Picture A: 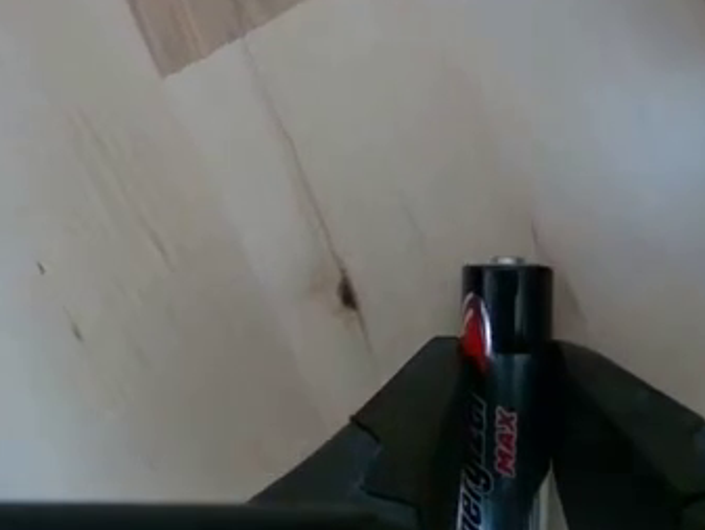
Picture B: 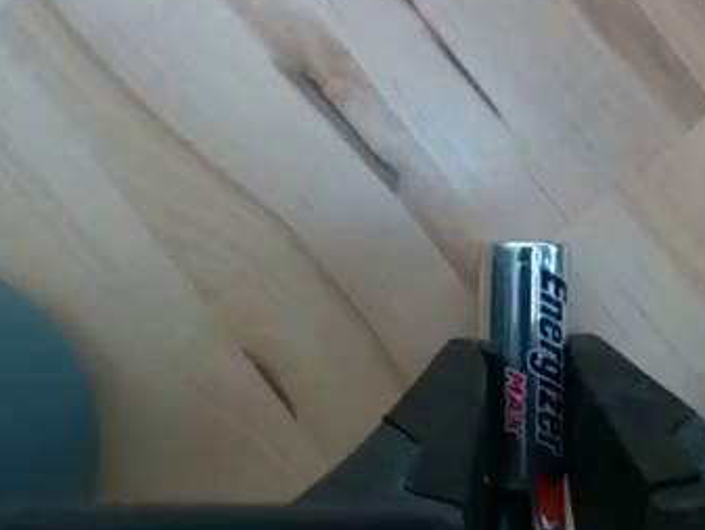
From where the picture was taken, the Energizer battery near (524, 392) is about 9.2 centimetres away.
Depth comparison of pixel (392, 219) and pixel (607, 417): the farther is pixel (392, 219).
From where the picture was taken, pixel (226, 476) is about 11.2 centimetres away.
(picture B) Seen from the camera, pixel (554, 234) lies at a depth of 10.7 centimetres.
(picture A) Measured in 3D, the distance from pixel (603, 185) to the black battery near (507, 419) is 3.3 centimetres.
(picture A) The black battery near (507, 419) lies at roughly 8.2 centimetres from the camera.
